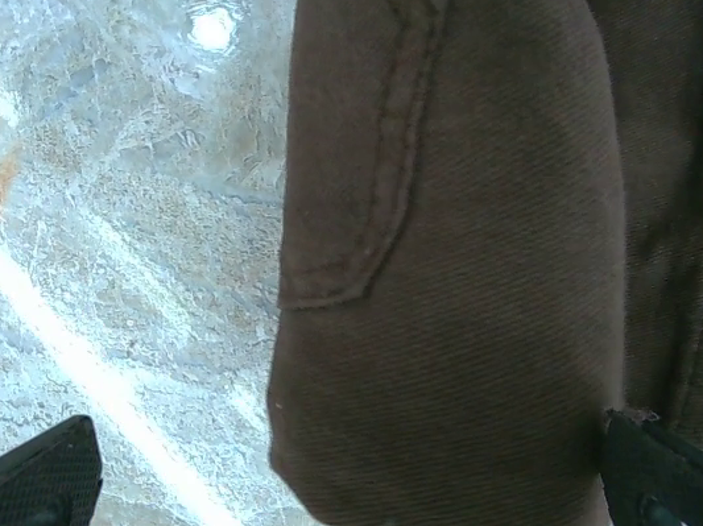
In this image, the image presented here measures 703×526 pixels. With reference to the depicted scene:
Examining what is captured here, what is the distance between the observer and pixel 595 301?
0.098m

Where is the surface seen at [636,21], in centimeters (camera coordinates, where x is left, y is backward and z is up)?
(-10.0, -18.0, 8.5)

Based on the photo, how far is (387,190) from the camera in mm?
101

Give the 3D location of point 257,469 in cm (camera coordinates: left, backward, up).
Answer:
(3.5, -19.2, -7.7)

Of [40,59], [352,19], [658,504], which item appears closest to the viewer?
[658,504]

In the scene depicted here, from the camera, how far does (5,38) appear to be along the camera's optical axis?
171 mm

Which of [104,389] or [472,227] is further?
[104,389]

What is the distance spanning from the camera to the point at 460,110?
0.097 m

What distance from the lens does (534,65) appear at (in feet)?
0.313

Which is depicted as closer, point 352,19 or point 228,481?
point 352,19

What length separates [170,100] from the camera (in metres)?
0.179

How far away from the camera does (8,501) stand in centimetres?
7.0

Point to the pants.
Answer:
(467, 265)

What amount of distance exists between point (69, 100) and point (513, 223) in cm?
15.8

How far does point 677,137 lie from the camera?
18.6 cm

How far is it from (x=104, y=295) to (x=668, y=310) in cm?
20.3

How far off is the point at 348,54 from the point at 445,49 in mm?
20

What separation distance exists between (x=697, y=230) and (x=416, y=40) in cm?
14.5
